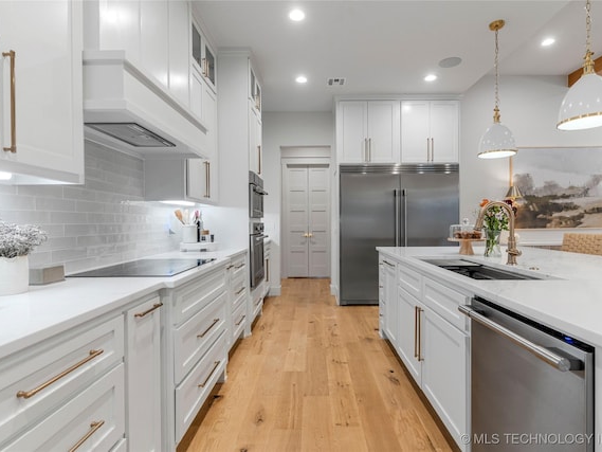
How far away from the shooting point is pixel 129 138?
1.85m

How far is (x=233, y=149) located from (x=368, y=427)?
264 centimetres

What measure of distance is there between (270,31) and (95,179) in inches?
81.3

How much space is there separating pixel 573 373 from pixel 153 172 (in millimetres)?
2553

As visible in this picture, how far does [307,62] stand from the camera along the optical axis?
11.7 feet

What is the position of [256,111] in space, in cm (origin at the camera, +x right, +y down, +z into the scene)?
(-51, -133, 373)

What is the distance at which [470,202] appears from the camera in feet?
15.4

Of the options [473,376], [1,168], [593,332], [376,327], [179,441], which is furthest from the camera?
[376,327]

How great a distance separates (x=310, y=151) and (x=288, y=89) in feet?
5.54

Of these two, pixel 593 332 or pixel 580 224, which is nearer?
pixel 593 332

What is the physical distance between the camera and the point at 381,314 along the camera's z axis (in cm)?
311

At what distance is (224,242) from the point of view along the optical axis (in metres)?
3.24

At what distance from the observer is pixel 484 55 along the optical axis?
11.0ft

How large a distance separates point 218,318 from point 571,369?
187 cm

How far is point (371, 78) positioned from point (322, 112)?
148 cm

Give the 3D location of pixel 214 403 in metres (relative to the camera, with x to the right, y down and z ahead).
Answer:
(-0.55, 1.13, 2.05)

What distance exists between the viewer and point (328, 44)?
3175 mm

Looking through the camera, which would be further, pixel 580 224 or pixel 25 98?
pixel 580 224

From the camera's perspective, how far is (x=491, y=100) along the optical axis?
15.2 ft

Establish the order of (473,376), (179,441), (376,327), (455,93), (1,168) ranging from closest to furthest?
(1,168) < (473,376) < (179,441) < (376,327) < (455,93)

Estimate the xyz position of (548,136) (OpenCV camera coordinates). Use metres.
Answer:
(3.70, -1.34, 4.59)

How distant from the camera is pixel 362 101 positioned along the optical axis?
442 cm

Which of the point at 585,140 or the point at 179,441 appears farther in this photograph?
the point at 585,140
